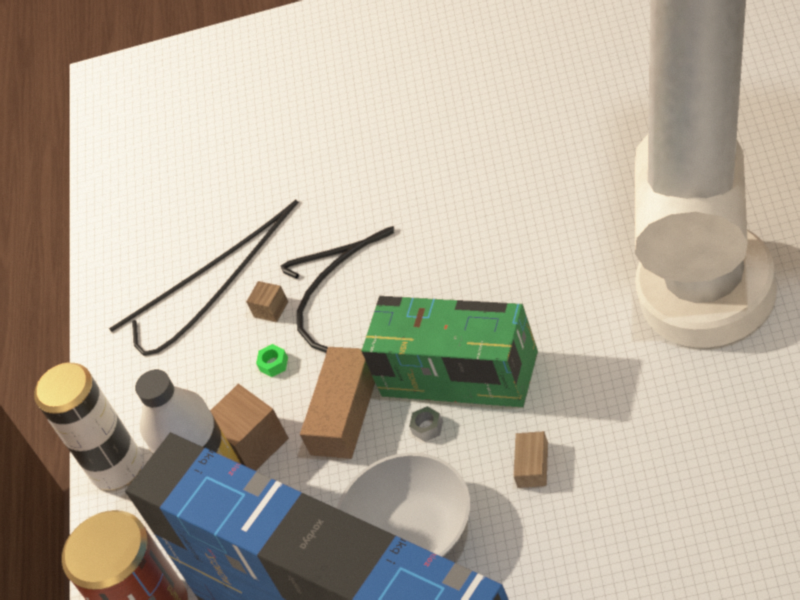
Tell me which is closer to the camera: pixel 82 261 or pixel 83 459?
pixel 83 459

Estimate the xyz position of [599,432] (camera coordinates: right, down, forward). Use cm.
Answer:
(17.2, 11.4, 160.6)

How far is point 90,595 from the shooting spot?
1519 millimetres

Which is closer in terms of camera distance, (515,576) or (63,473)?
(515,576)

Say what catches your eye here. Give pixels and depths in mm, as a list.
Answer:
- nut [273,366]: 1724 mm

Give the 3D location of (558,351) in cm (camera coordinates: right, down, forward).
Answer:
(14.2, 4.6, 167.0)

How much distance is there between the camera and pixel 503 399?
163.8 centimetres

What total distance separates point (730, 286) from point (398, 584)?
459 mm

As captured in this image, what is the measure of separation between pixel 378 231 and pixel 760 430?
1.439ft

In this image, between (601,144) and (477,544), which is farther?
(601,144)

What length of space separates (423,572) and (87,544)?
0.342 m

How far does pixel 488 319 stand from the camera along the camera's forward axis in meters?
1.619

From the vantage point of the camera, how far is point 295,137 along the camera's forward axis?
1.921 m

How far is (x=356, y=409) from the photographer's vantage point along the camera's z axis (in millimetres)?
1657

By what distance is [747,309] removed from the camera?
5.265 ft

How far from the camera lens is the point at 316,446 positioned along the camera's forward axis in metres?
1.650

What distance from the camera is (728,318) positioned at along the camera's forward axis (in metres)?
1.603

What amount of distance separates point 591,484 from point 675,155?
29.3cm
